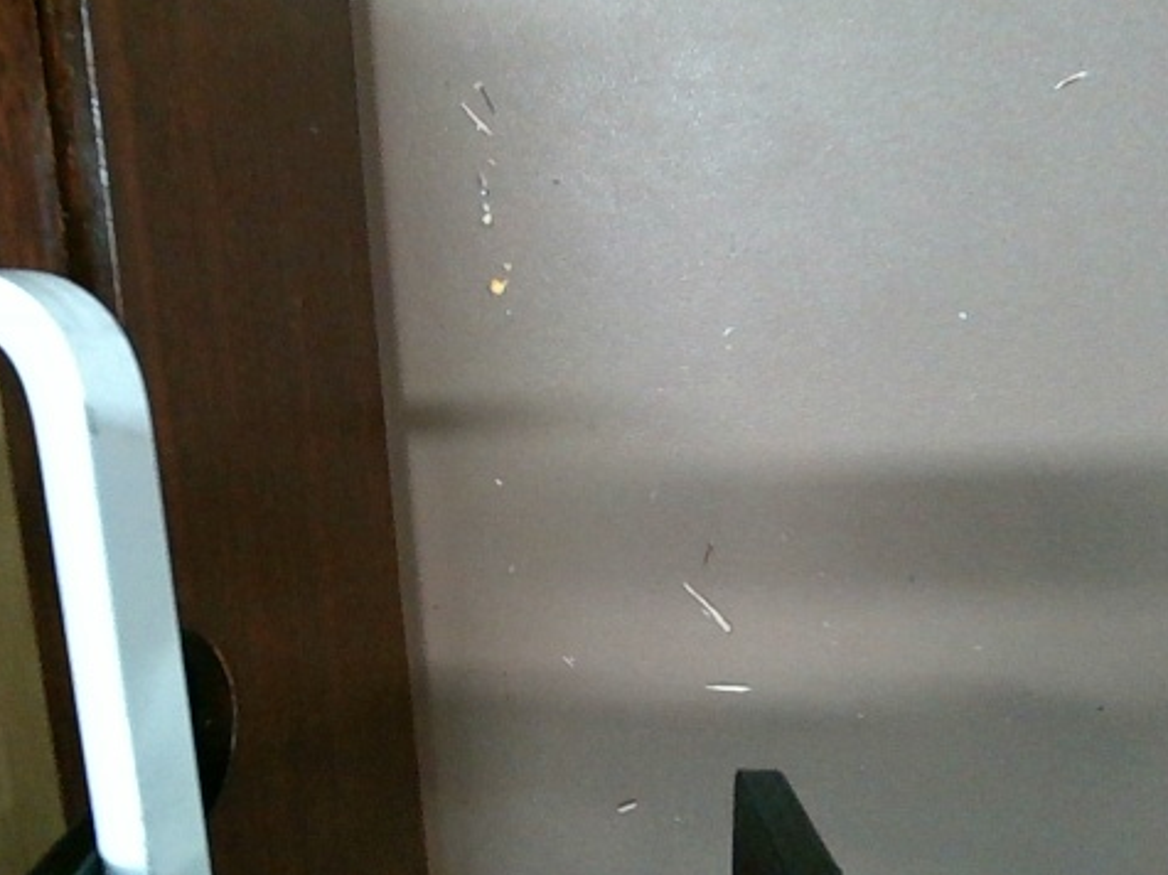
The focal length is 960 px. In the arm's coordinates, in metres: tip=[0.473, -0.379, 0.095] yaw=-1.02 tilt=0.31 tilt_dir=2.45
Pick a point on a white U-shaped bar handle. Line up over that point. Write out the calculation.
White U-shaped bar handle: at (72, 357)
Spot straight below the gripper: (586, 595)
Error right in the image ~ -0.028 m
Error up in the image ~ 0.081 m
Image right, in the arm's axes = (cos(yaw), sin(yaw)) = (cos(-1.02), sin(-1.02)) = (0.523, -0.852)
Image up, in the arm's axes = (-sin(yaw), cos(yaw)) = (0.852, 0.523)
Move = error right * image right + error up * image up = -0.028 * (0.523, -0.852) + 0.081 * (0.852, 0.523) = (0.054, 0.066) m
Goal = tip + move = (0.473, -0.379) + (0.054, 0.066) = (0.527, -0.313) m
Distance to move = sqrt(0.054**2 + 0.066**2) = 0.085 m
Lined up to begin with (within 0.02 m)? 0.085 >= 0.02, so no
